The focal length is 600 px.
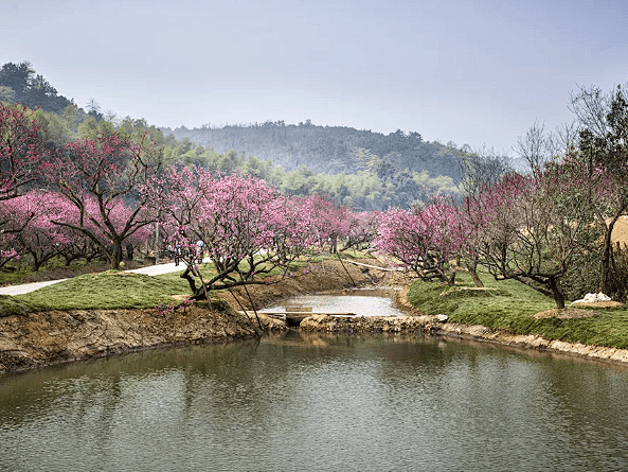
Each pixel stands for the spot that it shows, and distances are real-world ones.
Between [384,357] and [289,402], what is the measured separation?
8.91m

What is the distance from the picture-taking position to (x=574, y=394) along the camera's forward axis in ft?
61.6

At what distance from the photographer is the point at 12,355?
21.6 metres

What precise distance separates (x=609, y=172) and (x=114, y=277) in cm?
2978

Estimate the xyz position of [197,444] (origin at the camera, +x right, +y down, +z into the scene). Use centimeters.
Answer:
(-267, 478, 1360)

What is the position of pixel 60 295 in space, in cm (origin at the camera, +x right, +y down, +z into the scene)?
(-1232, 289, 2871)

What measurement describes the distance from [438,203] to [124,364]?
1463 inches

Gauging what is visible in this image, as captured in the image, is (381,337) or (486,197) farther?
(486,197)

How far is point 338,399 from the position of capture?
716 inches

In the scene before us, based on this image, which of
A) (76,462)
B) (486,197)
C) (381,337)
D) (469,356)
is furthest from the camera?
(486,197)

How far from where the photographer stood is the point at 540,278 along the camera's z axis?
32116 mm

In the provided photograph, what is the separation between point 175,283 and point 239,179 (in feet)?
26.1

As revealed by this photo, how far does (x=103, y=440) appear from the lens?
45.4ft

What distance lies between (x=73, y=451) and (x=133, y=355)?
12683 mm

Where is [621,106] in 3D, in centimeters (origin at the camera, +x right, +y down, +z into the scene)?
(1733, -729, 3413)

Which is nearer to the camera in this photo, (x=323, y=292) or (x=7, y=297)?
(x=7, y=297)

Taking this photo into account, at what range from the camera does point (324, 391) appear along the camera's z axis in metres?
19.2

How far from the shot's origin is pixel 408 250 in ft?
158

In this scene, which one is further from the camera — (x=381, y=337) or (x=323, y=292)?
(x=323, y=292)

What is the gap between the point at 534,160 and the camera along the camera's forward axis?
3902cm

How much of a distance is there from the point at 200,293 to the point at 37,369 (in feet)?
33.8

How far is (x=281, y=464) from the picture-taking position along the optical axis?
12.4 metres

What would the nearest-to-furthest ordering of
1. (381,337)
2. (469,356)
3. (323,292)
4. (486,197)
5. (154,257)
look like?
(469,356)
(381,337)
(486,197)
(323,292)
(154,257)
